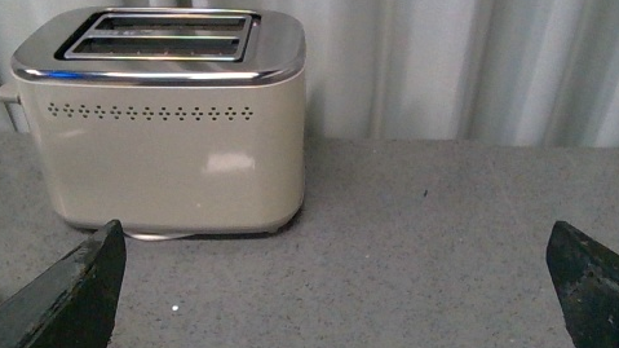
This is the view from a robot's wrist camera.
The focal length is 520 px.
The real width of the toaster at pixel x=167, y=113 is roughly 0.237 meters.
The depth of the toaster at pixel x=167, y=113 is 0.420 meters.
